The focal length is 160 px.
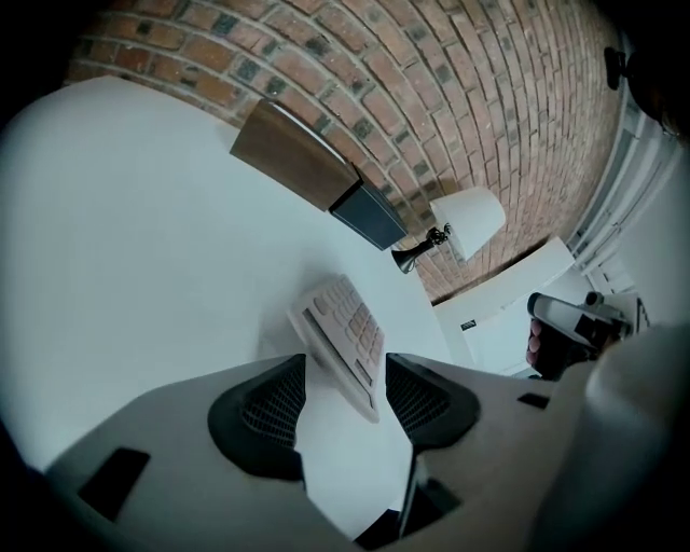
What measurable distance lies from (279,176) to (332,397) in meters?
0.322

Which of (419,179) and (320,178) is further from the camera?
(419,179)

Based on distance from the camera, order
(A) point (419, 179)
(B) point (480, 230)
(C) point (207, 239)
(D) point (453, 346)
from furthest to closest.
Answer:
1. (D) point (453, 346)
2. (A) point (419, 179)
3. (B) point (480, 230)
4. (C) point (207, 239)

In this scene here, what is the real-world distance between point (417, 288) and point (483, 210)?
35.4 centimetres

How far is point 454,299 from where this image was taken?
130.0 cm

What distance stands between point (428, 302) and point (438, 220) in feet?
1.105

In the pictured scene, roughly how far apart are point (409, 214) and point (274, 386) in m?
0.593

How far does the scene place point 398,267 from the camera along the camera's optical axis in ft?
1.734

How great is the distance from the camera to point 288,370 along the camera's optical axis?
0.077 m

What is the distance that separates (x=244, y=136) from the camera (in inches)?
6.72

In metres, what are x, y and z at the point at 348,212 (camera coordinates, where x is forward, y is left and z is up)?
(0.336, -0.003, 0.132)

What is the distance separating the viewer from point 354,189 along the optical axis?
0.294 meters

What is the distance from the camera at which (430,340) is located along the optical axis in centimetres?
45.5

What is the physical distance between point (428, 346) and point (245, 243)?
491 mm

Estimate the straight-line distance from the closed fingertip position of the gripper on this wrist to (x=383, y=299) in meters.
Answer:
0.236

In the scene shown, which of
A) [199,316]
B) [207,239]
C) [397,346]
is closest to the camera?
[199,316]

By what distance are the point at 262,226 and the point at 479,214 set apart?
0.518m

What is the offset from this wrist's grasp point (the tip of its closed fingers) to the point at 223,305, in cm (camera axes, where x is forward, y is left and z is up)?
(0.6, 11.2, 2.7)

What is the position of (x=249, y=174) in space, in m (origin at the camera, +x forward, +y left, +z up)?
(0.203, 0.149, 0.152)

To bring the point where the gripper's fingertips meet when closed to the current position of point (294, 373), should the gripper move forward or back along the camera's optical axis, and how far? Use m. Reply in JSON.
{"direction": "back", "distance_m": 0.026}

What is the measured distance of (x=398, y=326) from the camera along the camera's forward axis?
334 millimetres

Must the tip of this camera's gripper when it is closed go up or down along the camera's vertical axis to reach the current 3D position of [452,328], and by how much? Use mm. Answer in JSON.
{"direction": "down", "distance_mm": 417}

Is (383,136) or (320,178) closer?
(320,178)

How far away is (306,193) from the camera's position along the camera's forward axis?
274 mm

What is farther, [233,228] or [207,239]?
[233,228]

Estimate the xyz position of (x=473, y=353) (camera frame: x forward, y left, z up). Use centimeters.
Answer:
(106.8, -104.2, -65.3)

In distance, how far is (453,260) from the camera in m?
0.869
